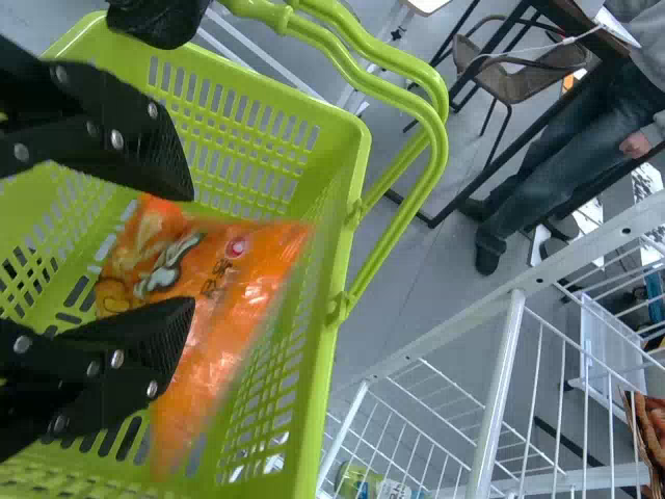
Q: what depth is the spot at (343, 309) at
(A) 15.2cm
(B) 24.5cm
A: (B) 24.5cm
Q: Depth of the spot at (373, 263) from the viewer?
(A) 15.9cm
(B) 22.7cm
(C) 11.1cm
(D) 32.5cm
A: (B) 22.7cm
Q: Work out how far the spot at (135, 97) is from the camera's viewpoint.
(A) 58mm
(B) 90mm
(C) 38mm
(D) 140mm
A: (D) 140mm
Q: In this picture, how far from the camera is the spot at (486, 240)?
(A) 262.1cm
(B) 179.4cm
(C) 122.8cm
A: (B) 179.4cm
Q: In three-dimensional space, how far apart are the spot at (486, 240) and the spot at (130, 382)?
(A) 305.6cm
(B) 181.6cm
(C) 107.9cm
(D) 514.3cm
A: (B) 181.6cm
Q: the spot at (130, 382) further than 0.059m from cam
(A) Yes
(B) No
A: (A) Yes
